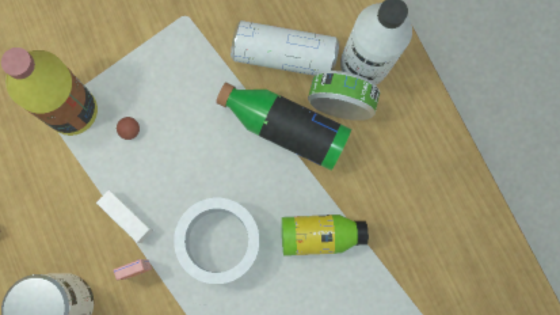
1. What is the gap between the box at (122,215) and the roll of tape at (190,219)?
3.4 cm
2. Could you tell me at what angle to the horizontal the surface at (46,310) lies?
0°
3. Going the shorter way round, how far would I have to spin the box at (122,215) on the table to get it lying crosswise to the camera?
42°
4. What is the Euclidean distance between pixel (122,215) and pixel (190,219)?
8.7 cm
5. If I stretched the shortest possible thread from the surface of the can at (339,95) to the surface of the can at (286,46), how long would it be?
0.7 cm
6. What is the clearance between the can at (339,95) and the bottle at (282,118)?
0.7 cm
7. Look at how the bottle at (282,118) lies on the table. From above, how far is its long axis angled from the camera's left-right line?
26°
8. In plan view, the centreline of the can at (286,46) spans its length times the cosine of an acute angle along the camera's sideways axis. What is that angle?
10°
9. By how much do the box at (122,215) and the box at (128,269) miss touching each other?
2.2 cm
